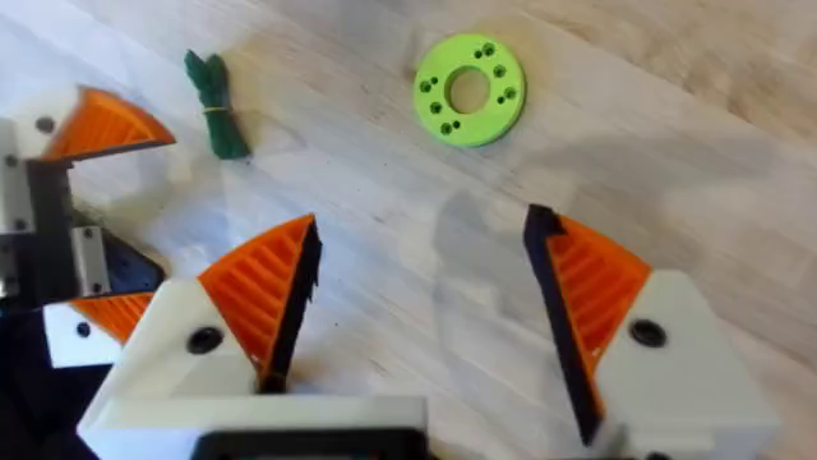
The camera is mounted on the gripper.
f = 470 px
Any idea how wide the lime-green disc is? A rough figure will do. Tell me briefly. Roughly 9 centimeters.
Estimate how far from the lens the slim dark green vegetable is. A rough figure will do. Tell me briefly. Close to 44 centimeters.
